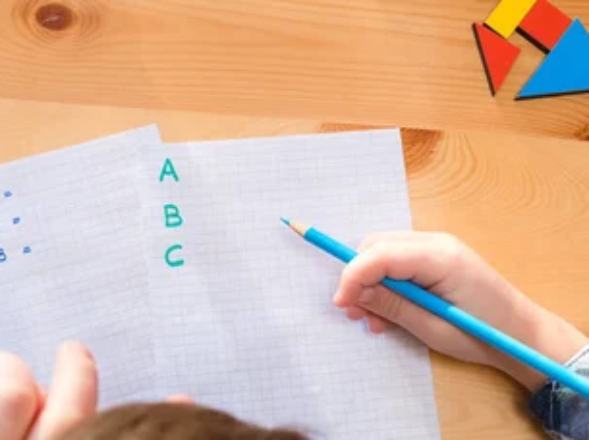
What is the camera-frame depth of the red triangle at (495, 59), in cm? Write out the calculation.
Edge pixels: (474, 22), (495, 94)
Real span parallel to the image plane ≈ 5.5 cm
Apparent span = √((495 - 474)² + (94 - 22)²) = 75 px
Focal length ≈ 930 px
Depth = focal length · real span / apparent span = 930 · 5.5 / 75 = 68.2 cm
